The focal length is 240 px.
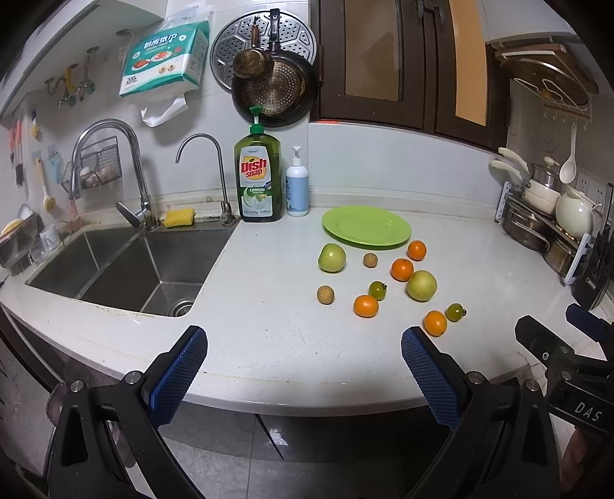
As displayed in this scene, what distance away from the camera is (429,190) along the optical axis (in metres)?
0.659

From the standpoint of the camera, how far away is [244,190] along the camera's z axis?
0.551 meters

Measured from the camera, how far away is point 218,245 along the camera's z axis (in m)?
0.636

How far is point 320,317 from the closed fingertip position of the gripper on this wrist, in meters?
0.208

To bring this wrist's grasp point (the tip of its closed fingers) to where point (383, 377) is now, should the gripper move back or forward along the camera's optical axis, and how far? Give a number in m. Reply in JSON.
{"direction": "forward", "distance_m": 0.115}

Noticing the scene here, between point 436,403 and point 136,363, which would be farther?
point 136,363

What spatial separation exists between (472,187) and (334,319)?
2.316ft

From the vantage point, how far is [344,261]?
411mm

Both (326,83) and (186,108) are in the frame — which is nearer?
(186,108)

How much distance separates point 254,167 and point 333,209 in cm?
23.6

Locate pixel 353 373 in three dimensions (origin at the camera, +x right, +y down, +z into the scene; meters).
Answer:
(0.058, 0.134, 0.253)

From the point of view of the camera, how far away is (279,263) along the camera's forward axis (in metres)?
0.447

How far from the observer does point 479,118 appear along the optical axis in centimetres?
55.2

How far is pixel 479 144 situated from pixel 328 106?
567 millimetres

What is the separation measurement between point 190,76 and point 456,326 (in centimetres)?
77.9

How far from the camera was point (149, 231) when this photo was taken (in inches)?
24.44

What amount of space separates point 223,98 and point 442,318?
71.8 centimetres

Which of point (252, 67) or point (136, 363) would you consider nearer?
point (136, 363)

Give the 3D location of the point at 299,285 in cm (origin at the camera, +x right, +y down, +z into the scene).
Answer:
(-0.8, 4.2, 39.3)

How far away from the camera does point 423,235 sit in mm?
552

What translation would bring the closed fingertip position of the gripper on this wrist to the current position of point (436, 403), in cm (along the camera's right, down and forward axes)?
(5.1, 2.0, -6.3)

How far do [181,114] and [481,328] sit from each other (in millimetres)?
882

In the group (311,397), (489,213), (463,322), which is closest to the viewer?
(311,397)

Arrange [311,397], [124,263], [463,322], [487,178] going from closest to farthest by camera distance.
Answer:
[311,397] → [463,322] → [124,263] → [487,178]

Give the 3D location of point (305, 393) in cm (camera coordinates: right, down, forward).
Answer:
(0.2, 14.7, 23.2)

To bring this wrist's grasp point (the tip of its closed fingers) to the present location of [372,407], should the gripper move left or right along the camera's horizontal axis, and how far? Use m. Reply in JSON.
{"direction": "right", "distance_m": 0.078}

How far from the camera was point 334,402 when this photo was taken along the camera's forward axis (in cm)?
22.3
